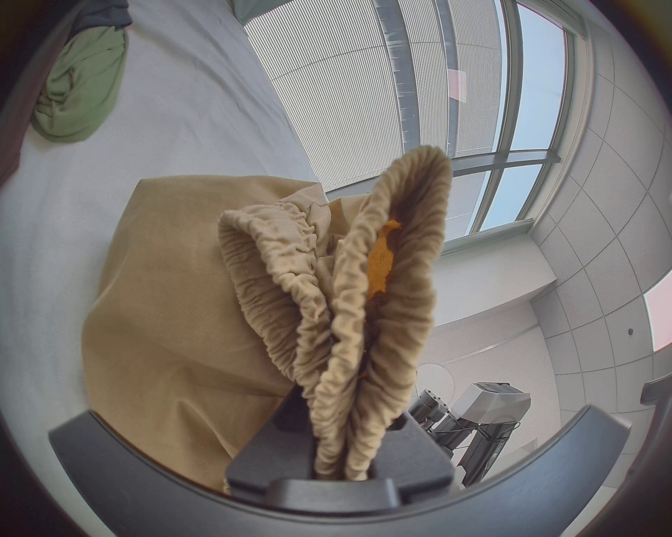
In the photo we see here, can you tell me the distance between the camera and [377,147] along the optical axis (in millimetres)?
1114

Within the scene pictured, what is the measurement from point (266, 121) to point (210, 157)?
37.6cm

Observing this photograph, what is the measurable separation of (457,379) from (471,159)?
2.656 m

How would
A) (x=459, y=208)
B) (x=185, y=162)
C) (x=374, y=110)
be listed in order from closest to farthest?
(x=185, y=162), (x=374, y=110), (x=459, y=208)

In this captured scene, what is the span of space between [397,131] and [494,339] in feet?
9.599

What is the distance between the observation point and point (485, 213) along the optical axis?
1.743m

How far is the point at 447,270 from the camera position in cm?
191.4

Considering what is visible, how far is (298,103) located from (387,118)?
1.843 feet

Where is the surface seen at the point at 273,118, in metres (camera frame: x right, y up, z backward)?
(-0.226, 0.552, -0.526)

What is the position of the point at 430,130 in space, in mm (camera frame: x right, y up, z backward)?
(674, 991, -1006)

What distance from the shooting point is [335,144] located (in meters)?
1.064

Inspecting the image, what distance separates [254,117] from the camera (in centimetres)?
37.6

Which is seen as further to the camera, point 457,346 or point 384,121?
point 457,346

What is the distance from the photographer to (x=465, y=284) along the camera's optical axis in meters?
1.809

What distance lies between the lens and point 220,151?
236 mm

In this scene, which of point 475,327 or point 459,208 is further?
point 475,327

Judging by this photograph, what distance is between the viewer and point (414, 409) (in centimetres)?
24.5

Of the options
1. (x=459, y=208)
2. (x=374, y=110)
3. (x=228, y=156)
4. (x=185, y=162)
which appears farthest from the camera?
(x=459, y=208)

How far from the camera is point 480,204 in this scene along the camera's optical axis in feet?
5.473

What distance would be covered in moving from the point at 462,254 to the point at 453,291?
49.3cm

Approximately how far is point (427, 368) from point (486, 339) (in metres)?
0.992

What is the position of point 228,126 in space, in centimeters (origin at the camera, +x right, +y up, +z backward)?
(-20.5, 27.4, -26.0)

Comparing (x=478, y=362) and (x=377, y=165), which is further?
(x=478, y=362)
